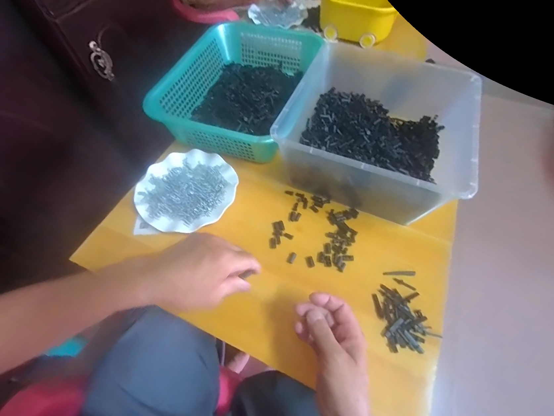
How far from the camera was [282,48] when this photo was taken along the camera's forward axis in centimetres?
68.3

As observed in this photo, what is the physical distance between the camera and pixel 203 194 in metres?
0.49

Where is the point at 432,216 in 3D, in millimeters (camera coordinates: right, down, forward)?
(311, 16, 518)

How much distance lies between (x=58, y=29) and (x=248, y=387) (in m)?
0.80

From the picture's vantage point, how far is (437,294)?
408mm

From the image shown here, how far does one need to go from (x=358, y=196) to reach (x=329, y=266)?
14.5 centimetres

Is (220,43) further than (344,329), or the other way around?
(220,43)

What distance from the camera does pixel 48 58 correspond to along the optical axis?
54.0 centimetres

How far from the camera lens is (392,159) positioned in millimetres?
486

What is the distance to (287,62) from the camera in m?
0.69

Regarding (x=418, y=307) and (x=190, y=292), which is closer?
(x=190, y=292)

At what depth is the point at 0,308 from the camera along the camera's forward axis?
254 mm

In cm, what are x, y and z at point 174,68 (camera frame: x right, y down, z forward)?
(-22.1, -30.0, 55.9)

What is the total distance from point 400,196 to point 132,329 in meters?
0.51

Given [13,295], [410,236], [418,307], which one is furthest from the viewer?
[410,236]

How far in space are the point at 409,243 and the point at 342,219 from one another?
121 mm

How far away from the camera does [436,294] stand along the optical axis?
40.7 cm

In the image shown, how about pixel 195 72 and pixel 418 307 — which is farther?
pixel 195 72

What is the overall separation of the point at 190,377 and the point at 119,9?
824mm

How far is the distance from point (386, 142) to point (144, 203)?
19.47 inches

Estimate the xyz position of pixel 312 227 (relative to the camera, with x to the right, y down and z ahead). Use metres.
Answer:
(0.064, 0.035, 0.473)

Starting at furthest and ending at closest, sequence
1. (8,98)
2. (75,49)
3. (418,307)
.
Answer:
(75,49)
(8,98)
(418,307)

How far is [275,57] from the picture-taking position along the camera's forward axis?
2.282ft
